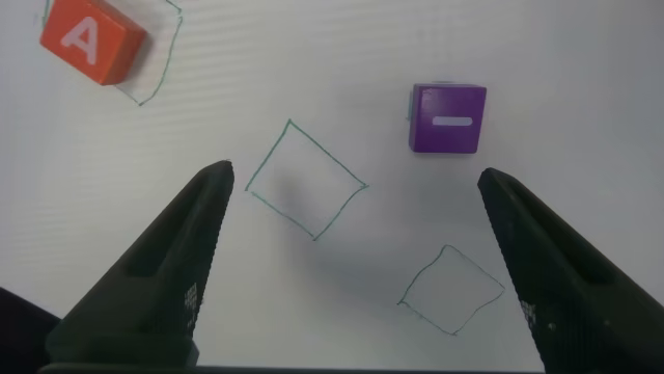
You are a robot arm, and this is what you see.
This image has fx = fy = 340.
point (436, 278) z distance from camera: 8 in
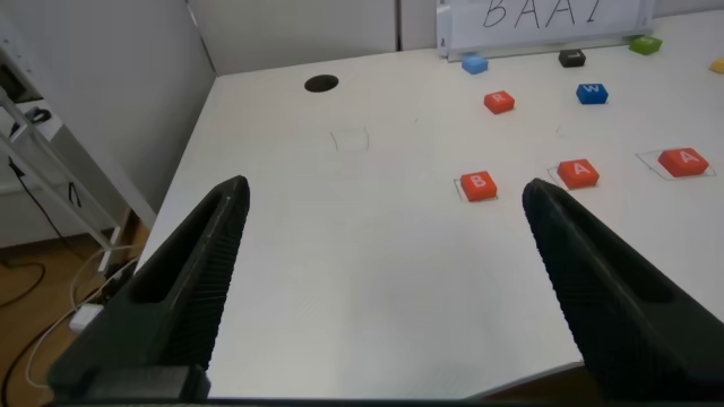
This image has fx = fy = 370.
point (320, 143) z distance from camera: 20 in
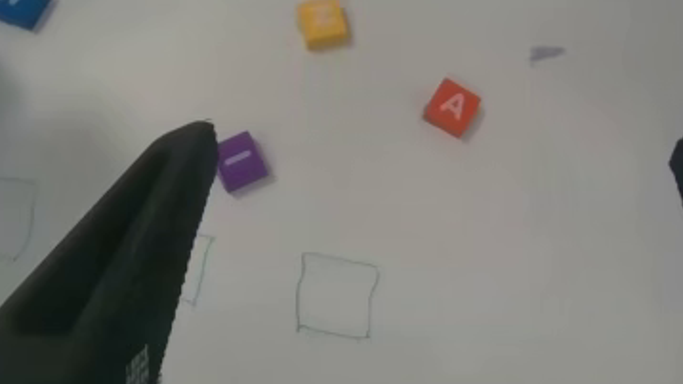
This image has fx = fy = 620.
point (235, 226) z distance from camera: 16 in
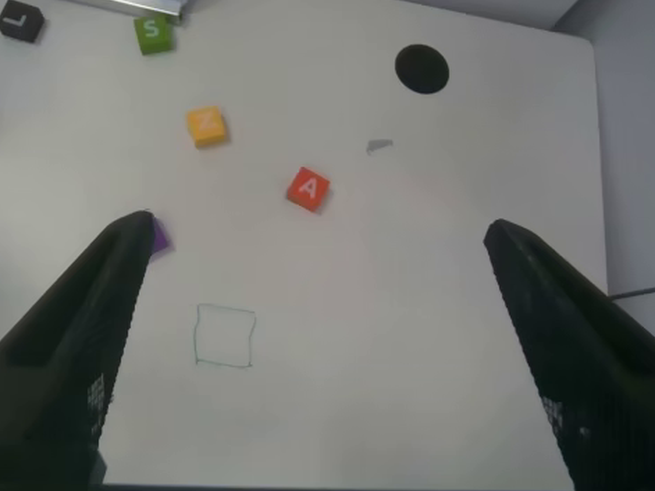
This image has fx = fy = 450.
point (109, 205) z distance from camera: 15 in
